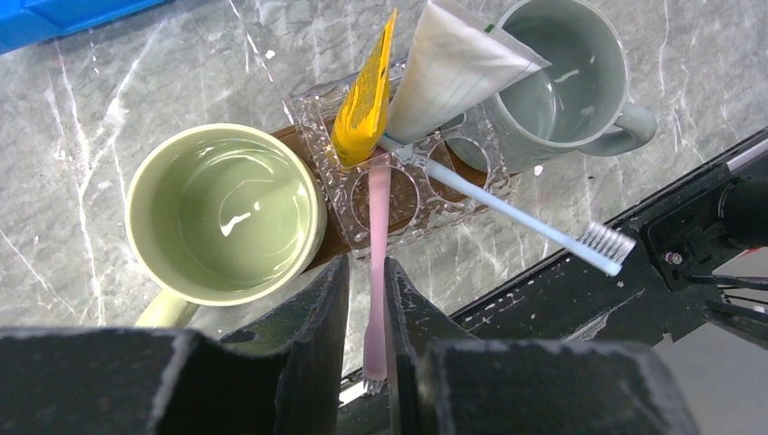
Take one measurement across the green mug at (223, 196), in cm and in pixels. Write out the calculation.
Actual size ≈ 8.8 cm
Endpoints: (216, 124), (234, 305)
Size in the image = √((234 − 216)² + (305 − 124)²) = 182 px
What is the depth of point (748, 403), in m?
0.378
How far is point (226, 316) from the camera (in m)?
0.300
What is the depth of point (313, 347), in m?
0.074
